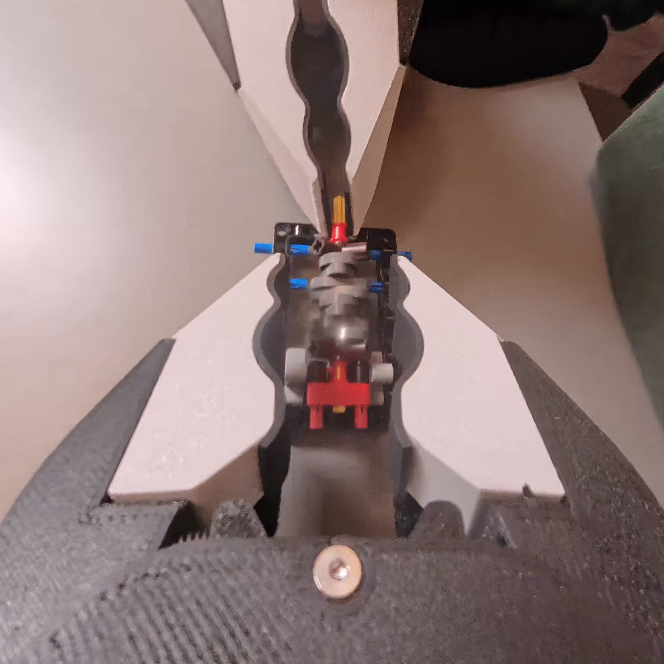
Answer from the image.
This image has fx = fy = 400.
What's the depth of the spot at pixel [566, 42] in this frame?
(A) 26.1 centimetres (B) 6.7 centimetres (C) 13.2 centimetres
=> A
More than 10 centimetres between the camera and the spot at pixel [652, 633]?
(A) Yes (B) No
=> B
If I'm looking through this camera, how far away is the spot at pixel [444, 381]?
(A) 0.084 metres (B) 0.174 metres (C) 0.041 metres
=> A
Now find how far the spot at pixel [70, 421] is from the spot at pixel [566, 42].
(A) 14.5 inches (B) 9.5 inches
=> A
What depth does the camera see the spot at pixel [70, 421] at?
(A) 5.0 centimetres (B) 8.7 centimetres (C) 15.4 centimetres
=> C
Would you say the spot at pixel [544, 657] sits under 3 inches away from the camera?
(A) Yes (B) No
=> A
